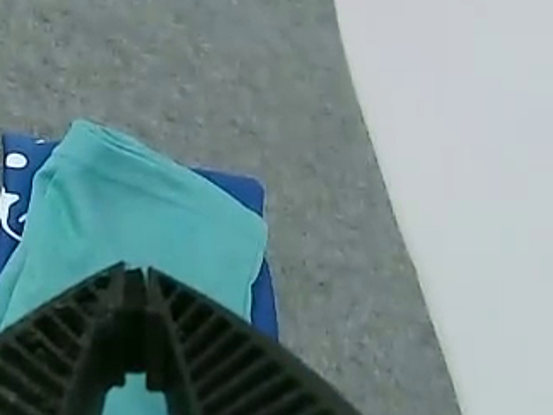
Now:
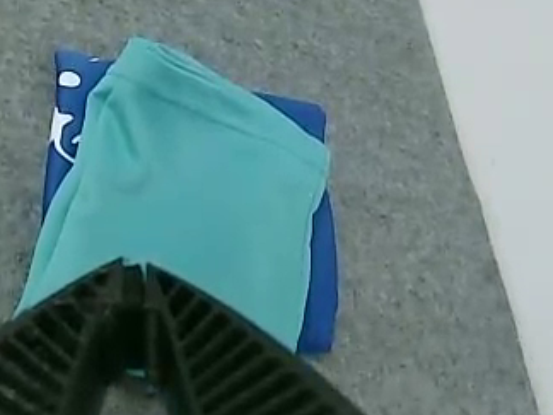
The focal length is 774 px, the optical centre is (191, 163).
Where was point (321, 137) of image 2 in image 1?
[259, 210]
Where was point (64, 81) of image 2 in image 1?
[10, 162]
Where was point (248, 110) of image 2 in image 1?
[188, 186]
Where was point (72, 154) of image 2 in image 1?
[19, 232]
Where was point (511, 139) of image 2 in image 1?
[440, 207]
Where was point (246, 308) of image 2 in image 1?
hidden
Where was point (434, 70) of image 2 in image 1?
[367, 144]
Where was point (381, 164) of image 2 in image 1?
[319, 234]
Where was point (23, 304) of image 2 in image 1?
out of view
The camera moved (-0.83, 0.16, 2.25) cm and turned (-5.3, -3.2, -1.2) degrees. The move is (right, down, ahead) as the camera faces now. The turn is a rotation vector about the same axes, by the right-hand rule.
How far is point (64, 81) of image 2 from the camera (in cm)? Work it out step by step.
In image 1: (10, 162)
Lens distortion: small
Corrected for the turn = (10, 162) rotated by (5.3, 3.2, 1.2) degrees = (55, 87)
Shift in x = 55 - 64 = -9 px, too small to triangulate
Depth ~ 41.3 cm
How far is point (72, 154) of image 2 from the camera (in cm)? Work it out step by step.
In image 1: (19, 232)
Lens distortion: small
Corrected for the turn = (19, 232) rotated by (5.3, 3.2, 1.2) degrees = (64, 157)
Shift in x = 64 - 72 = -8 px, too small to triangulate
Depth ~ 39.8 cm
